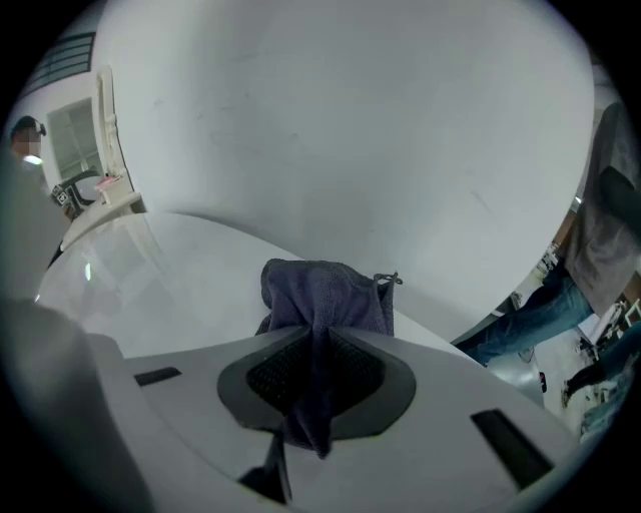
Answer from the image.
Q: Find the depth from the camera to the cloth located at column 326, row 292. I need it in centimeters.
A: Around 11.2cm.
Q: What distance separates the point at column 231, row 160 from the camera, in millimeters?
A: Approximately 186mm.
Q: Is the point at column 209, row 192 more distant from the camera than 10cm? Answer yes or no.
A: yes
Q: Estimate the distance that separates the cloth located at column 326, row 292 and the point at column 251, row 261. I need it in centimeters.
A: It's about 11.5cm.
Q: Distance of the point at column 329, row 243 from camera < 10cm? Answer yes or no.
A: no
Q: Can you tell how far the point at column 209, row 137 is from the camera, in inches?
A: It's about 6.8in away.
